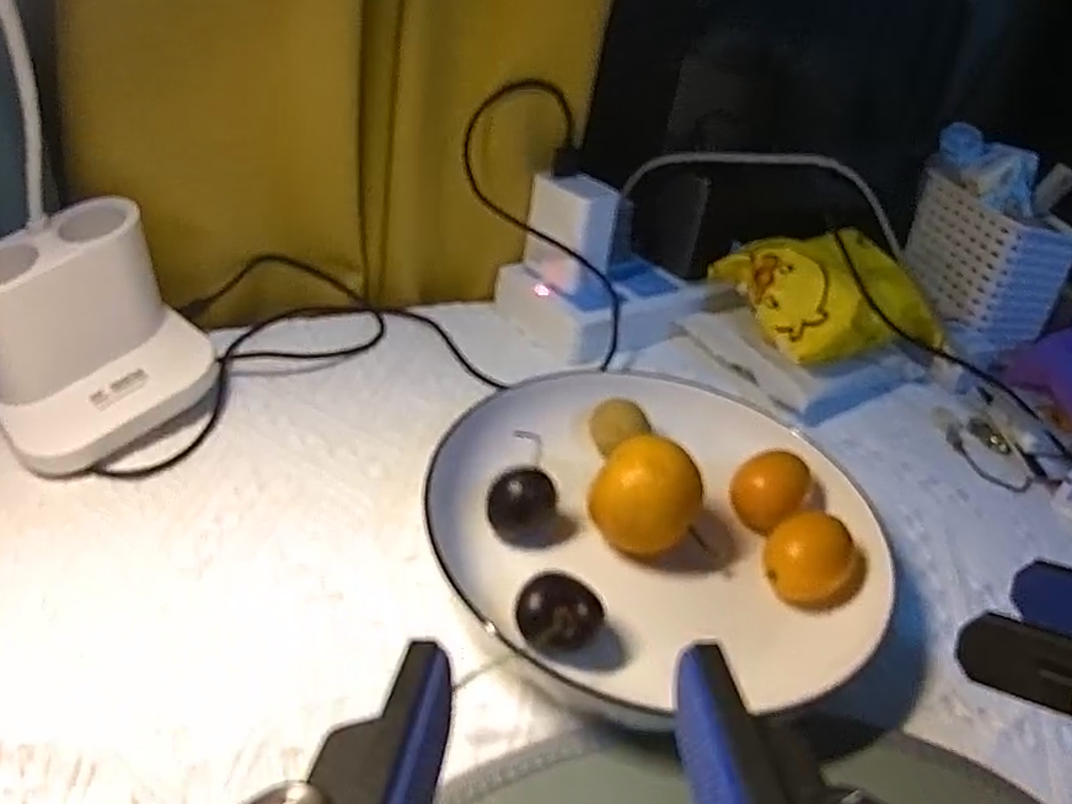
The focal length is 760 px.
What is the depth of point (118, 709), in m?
0.20
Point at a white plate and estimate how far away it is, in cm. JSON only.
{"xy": [784, 652], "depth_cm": 25.7}
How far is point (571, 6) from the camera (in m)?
0.31
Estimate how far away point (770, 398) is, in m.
0.39
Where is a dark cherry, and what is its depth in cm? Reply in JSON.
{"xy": [559, 614], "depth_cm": 22.9}
